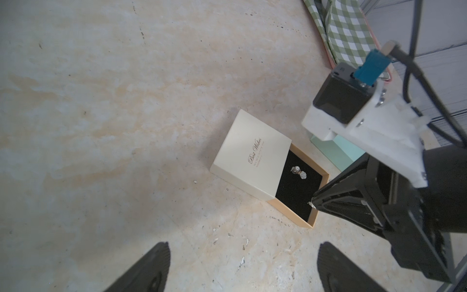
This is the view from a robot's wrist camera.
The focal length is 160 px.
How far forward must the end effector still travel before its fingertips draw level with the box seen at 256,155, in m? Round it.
around 0.13 m
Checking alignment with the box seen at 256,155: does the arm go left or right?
right
